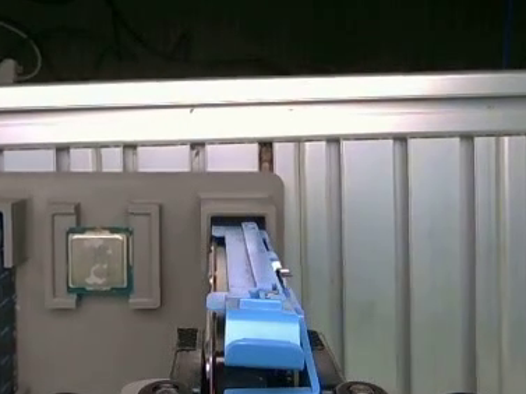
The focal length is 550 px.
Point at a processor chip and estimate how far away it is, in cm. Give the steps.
Location: (98, 250)
Endpoints: (99, 228), (99, 291)
Apparent size = 291 − 228 = 63 px
Actual size ≈ 3.5 cm
Distance from the camera = focal length × actual size ÷ apparent size = 550 × 3.5 ÷ 63 = 30.6 cm
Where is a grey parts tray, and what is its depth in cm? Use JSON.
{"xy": [35, 340], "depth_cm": 32.1}
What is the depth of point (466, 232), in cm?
32.9
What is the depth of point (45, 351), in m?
0.321
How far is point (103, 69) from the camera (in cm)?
115.2
